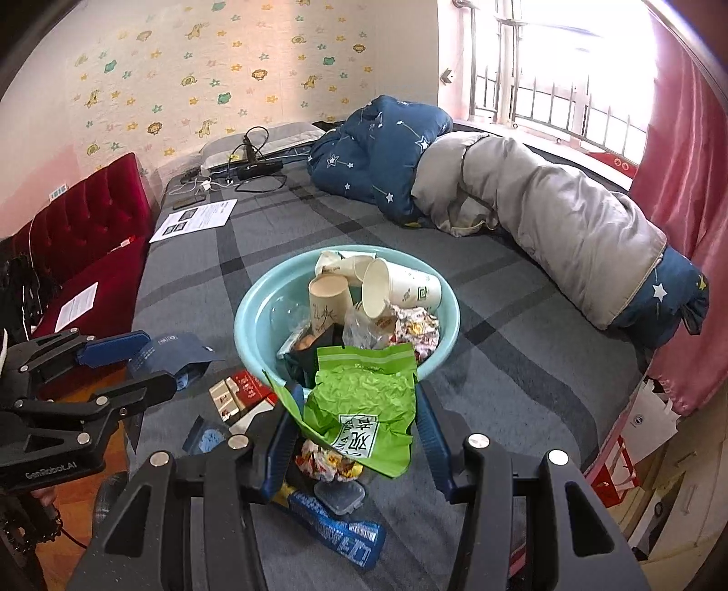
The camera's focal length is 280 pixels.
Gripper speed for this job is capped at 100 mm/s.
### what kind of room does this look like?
It looks like a bedroom, with bedding pushed up by a window.

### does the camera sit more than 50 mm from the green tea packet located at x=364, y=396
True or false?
true

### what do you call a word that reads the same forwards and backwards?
It's called a palindrome.

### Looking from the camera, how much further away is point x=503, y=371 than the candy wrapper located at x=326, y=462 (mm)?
approximately 143 mm

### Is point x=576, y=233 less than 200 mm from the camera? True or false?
false

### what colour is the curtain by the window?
pink

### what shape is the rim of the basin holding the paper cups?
The rim is round.

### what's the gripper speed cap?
100 mm/s

